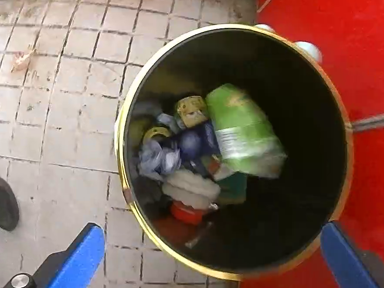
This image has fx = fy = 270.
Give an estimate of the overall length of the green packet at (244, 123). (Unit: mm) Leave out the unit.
119

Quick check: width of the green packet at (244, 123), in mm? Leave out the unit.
70

